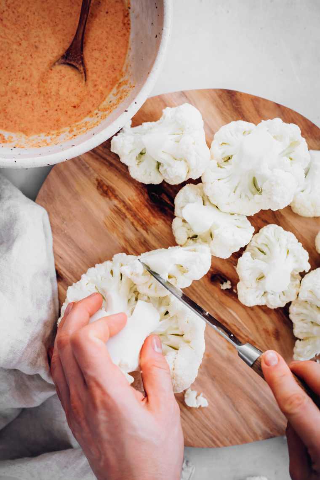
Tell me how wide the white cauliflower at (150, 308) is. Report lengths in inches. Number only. 4.7
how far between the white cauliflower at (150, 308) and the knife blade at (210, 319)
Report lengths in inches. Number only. 2.1
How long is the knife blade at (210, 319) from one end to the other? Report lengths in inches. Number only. 4.7
